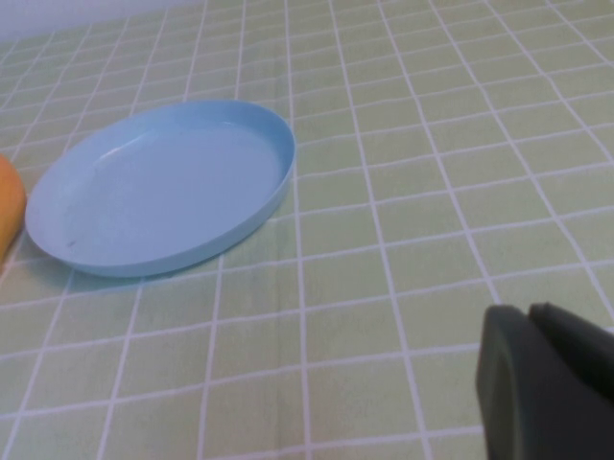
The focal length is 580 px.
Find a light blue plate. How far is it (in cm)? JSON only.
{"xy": [164, 183], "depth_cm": 40.6}
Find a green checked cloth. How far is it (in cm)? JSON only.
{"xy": [432, 192], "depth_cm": 36.1}
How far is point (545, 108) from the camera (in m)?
0.41
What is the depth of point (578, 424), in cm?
7.3
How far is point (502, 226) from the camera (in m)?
0.33
